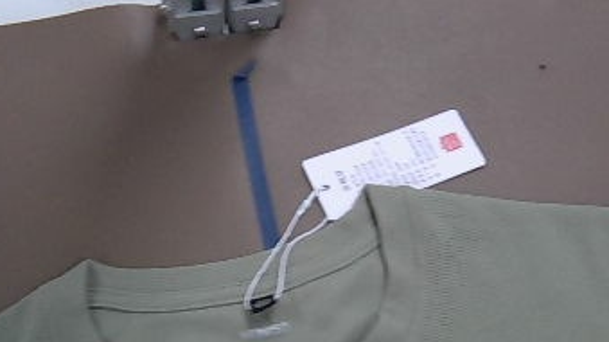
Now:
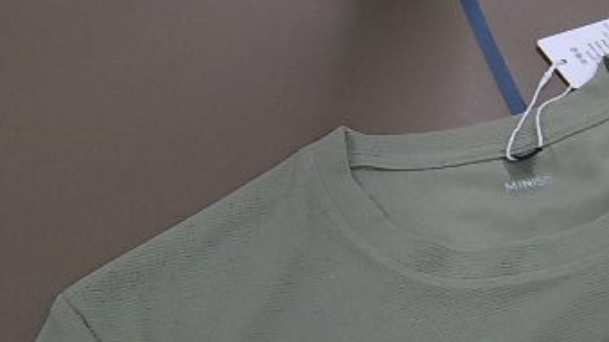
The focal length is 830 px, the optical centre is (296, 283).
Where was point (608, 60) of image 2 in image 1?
[366, 191]
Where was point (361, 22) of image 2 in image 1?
[130, 128]
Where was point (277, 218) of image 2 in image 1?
out of view
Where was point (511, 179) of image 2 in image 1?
[247, 326]
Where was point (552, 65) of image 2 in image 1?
[313, 192]
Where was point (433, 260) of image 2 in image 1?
out of view
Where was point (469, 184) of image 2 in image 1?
[207, 330]
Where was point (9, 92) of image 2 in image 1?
out of view
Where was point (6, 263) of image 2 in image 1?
out of view
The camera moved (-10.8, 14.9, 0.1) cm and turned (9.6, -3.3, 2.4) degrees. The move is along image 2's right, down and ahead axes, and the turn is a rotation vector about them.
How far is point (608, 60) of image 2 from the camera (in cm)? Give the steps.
In image 1: (366, 191)
Lens distortion: small
Corrected for the turn = (366, 191) rotated by (-9.6, 3.3, -2.4) degrees = (413, 326)
Parallax in y = 326 − 60 = 266 px
Pixels from centre = 326 − 283 = 43 px
Depth = (focal length × move down − pixels from centre × move ahead) ÷ parallax = (830 × 14.9 − 43 × 0.1) ÷ 266 = (12367 − 4.3) ÷ 266 = 12362.7 ÷ 266 = 46.5 cm
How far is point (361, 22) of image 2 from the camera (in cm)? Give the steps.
In image 1: (130, 128)
Lens distortion: small
Corrected for the turn = (130, 128) rotated by (-9.6, 3.3, -2.4) degrees = (178, 276)
Parallax in y = 276 − 22 = 254 px
Pixels from centre = 276 − 283 = -7 px
Depth = (focal length × move down − pixels from centre × move ahead) ÷ parallax = (830 × 14.9 − (-7) × 0.1) ÷ 254 = (12367 − (-0.7)) ÷ 254 = 12367.7 ÷ 254 = 48.7 cm
